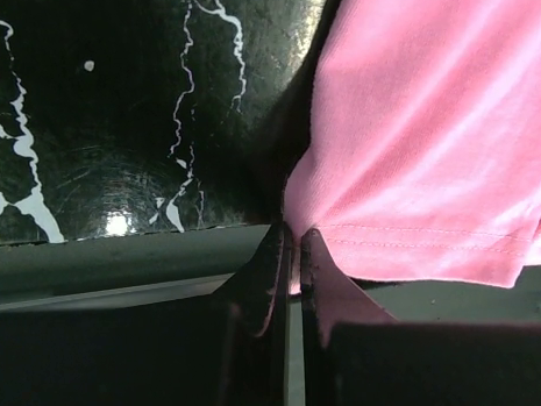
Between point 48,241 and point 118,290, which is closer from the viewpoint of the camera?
point 48,241

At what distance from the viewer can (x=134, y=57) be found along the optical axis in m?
0.11

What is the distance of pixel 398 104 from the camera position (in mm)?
129

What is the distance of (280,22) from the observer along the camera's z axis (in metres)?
0.12

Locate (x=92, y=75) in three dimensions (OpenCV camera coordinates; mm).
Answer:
(-41, -29, 105)

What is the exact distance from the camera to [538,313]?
0.32m

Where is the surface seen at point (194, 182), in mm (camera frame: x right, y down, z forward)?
(-22, -6, 135)

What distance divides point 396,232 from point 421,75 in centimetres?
5.5

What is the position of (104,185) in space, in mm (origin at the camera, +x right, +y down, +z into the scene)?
(-44, -5, 125)

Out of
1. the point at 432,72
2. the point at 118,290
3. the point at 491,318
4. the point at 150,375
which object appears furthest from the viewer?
the point at 491,318

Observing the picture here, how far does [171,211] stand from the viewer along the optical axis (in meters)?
0.14

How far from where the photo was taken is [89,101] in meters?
0.11

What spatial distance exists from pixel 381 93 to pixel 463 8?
3.3cm

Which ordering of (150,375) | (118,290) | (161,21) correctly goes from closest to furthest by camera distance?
1. (150,375)
2. (161,21)
3. (118,290)

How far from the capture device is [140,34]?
0.341 feet

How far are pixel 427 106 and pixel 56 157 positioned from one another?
0.340ft

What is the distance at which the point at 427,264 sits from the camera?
6.52 inches

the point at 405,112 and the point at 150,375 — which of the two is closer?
the point at 150,375

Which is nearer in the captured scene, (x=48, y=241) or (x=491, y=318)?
(x=48, y=241)

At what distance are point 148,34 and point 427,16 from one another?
0.244ft

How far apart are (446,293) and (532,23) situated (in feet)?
0.51

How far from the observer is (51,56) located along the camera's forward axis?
100mm

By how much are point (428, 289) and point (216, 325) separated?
0.699 ft
